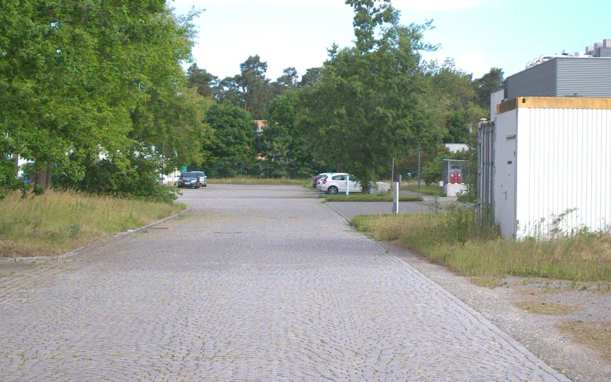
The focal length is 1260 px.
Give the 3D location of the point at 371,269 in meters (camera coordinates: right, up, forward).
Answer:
(1.05, -1.25, 20.13)

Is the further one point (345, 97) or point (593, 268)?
point (345, 97)

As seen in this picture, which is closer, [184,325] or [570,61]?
[184,325]

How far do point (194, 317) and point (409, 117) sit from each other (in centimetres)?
6656

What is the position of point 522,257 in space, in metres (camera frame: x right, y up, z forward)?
(3.34, -1.02, 19.48)

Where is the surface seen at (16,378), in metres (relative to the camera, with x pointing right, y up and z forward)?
(-2.16, -1.39, 9.45)

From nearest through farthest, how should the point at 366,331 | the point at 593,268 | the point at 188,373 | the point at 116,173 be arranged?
the point at 188,373 < the point at 366,331 < the point at 593,268 < the point at 116,173

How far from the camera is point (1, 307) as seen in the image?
14.7 m

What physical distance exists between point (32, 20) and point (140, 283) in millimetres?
5464

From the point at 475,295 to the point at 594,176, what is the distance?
659 cm

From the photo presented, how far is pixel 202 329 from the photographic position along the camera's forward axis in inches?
487

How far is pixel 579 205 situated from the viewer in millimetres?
21799

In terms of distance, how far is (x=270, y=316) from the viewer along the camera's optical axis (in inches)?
535

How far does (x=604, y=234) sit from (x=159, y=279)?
7.92 m

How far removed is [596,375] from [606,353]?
1.41 meters

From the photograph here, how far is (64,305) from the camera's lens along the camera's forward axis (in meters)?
14.9

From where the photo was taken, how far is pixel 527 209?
862 inches

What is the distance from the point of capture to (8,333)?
12101 millimetres

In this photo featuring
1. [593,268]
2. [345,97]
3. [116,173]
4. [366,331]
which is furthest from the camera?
[345,97]

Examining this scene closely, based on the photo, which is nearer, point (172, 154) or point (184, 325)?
point (184, 325)

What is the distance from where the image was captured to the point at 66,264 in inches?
869

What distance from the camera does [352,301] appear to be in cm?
1513

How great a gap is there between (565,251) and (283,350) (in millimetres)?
9632
